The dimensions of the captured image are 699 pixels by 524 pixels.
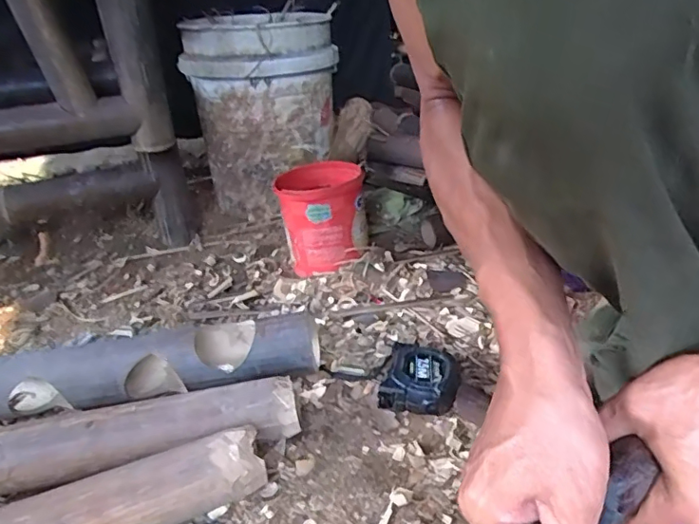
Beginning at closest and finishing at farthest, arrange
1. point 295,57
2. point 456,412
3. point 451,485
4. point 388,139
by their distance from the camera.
point 451,485
point 456,412
point 295,57
point 388,139

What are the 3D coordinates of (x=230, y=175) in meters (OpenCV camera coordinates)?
(-0.236, -0.173, 1.100)

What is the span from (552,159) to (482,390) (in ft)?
1.529

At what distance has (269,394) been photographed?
532mm

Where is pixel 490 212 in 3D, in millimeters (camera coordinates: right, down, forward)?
(87, -31, 334)

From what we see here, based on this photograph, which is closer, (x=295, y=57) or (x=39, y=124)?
(x=39, y=124)

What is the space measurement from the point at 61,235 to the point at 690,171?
3.911 ft

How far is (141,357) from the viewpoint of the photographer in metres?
0.611

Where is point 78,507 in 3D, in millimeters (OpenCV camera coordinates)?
(-210, 190, 433)

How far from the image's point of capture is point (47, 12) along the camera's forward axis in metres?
0.847

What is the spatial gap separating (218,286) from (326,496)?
0.461 m

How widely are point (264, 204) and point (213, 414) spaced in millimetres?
652

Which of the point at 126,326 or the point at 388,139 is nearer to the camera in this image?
the point at 126,326

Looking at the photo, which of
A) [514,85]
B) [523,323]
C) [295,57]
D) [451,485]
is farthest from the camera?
[295,57]

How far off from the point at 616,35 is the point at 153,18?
861mm

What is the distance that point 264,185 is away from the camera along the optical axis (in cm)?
110.3

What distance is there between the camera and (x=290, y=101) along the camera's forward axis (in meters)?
1.017

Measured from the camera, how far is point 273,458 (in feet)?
1.782

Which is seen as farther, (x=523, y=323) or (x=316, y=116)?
(x=316, y=116)

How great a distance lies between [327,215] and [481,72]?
0.641 meters

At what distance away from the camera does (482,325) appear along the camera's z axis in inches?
28.13

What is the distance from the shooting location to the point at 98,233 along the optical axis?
112.8cm

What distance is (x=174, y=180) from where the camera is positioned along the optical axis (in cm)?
103.7
